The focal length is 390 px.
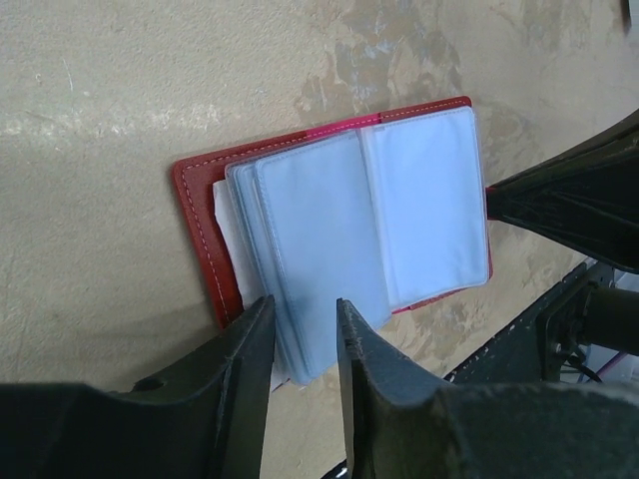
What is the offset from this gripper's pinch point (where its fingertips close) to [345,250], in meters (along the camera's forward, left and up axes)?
(0.021, -0.017, 0.021)

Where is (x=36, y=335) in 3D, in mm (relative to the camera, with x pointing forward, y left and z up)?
(114, 86, -27)

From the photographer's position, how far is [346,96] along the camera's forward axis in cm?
17.8

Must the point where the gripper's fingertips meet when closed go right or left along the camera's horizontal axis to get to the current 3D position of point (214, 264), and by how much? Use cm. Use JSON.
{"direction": "left", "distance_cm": 3.3}

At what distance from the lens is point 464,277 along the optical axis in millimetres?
212

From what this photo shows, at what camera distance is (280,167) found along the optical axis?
0.471 feet

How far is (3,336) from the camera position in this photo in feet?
0.356

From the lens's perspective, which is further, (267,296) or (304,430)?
(304,430)

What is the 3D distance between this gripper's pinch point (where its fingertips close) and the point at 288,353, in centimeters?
2.4

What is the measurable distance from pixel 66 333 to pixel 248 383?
2.67 inches

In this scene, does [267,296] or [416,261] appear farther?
[416,261]

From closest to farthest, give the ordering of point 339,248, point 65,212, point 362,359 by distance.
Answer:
point 362,359, point 65,212, point 339,248

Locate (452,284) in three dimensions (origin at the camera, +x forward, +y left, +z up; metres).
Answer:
(0.210, -0.069, -0.023)

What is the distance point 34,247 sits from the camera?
111 millimetres

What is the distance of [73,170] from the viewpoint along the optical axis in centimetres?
11.4

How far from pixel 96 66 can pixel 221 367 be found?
0.318 feet

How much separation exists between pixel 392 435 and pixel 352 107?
0.521 feet

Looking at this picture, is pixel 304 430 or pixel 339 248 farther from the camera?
pixel 304 430

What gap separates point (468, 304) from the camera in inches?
10.90

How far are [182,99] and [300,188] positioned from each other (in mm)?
51

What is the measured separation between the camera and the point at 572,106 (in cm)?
35.3

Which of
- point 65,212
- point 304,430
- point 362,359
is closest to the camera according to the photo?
point 362,359

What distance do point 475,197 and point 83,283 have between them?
180mm

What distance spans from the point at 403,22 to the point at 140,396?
0.667 ft

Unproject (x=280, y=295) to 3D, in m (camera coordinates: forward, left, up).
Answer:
(0.151, 0.018, -0.021)

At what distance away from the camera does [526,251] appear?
0.329m

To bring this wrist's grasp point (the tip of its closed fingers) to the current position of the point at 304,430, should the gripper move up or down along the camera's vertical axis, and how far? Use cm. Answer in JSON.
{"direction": "down", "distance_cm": 6.7}
